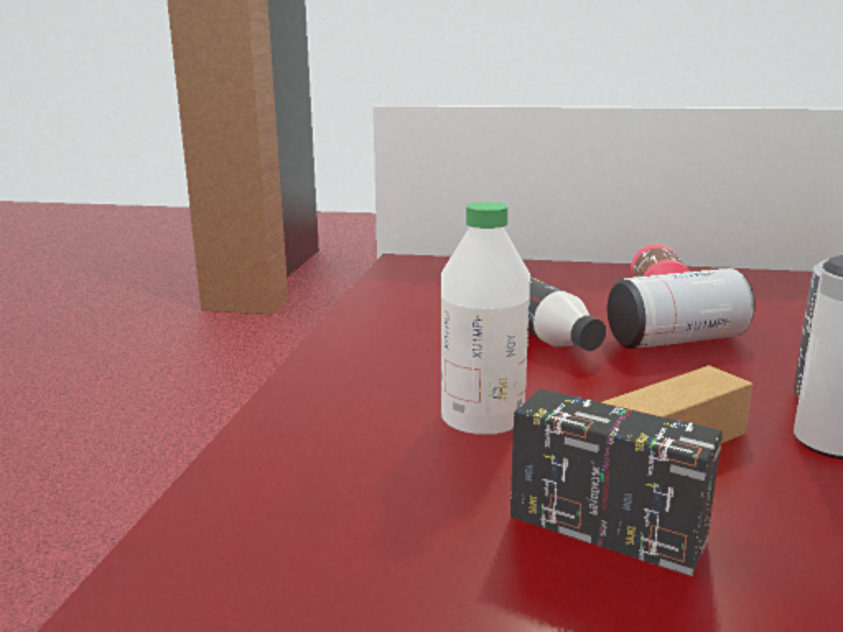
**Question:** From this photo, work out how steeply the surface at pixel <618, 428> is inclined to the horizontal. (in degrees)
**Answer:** 2

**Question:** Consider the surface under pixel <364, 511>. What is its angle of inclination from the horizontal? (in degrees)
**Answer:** 0

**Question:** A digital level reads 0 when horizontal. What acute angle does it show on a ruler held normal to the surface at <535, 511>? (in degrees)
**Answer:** 0

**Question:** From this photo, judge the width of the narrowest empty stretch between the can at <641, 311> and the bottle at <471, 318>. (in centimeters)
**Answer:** 15

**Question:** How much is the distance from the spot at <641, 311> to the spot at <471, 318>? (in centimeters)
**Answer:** 22

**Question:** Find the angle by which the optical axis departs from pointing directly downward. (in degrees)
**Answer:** 70

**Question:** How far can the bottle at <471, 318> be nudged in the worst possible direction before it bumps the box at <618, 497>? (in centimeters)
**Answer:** 8

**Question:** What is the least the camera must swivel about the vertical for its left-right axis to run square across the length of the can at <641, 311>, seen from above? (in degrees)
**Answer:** 75

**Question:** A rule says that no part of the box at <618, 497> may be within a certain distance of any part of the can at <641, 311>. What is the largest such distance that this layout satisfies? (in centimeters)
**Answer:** 25

